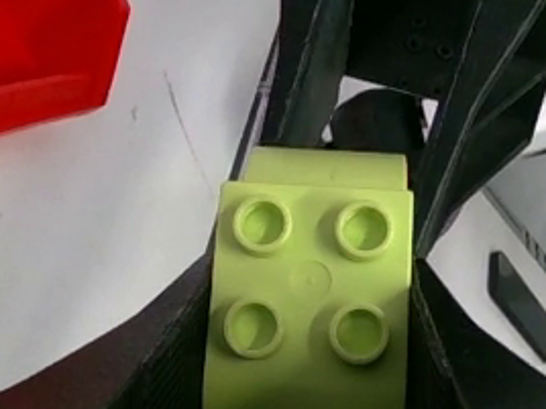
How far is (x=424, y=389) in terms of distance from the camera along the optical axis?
0.330 feet

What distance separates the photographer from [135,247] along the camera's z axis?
1.659ft

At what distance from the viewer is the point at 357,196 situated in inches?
4.88

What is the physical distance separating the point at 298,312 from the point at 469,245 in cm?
83.3

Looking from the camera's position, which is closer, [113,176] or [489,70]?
[489,70]

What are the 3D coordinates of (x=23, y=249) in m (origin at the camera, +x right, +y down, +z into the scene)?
(-0.133, 0.024, 0.442)

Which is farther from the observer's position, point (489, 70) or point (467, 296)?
point (467, 296)

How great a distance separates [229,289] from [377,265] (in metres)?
0.023

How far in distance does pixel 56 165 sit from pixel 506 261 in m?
0.639

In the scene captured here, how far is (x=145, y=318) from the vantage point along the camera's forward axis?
113 millimetres

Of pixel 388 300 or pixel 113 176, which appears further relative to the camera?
pixel 113 176

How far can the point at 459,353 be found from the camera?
9.8 cm

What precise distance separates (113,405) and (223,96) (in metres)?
0.564

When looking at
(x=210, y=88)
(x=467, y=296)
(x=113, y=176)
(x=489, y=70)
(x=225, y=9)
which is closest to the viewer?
(x=489, y=70)

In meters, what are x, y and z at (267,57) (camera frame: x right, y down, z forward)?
(-0.004, -0.131, 0.709)

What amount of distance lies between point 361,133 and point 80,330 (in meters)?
0.220

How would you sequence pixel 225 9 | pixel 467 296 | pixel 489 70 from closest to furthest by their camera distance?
pixel 489 70
pixel 225 9
pixel 467 296

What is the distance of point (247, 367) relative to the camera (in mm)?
121

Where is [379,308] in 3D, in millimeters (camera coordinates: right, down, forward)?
(16, 16, 120)

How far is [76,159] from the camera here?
49.2 centimetres

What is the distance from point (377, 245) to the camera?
0.398 ft

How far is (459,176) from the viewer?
194 mm

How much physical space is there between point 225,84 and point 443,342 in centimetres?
55.5
